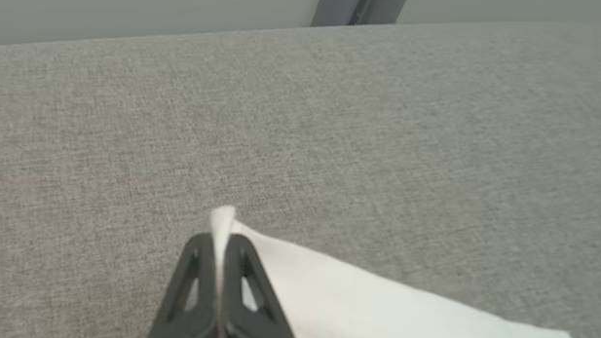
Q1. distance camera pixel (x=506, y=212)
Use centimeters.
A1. Around 20.4 cm.

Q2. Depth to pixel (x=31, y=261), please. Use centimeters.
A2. Roughly 13.9 cm.

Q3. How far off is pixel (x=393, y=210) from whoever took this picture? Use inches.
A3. Roughly 7.4 in from the viewpoint.

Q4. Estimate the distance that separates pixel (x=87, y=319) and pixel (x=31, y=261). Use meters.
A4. It's about 0.027 m.

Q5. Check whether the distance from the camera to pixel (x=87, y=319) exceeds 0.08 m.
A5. Yes

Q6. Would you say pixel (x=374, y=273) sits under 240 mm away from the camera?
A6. Yes

